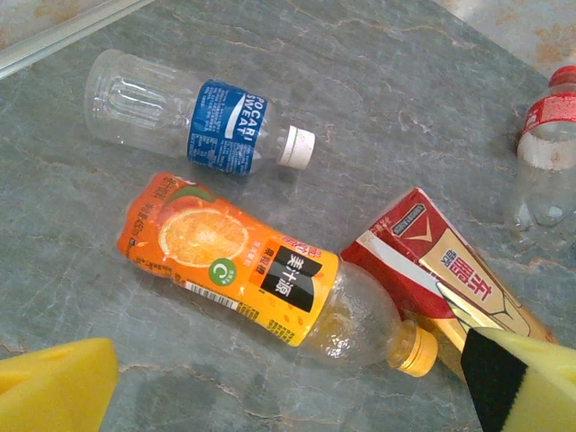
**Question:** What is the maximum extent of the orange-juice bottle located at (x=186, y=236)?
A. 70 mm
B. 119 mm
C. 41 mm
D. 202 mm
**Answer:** D. 202 mm

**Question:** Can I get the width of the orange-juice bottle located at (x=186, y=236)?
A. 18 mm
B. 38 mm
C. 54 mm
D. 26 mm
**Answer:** C. 54 mm

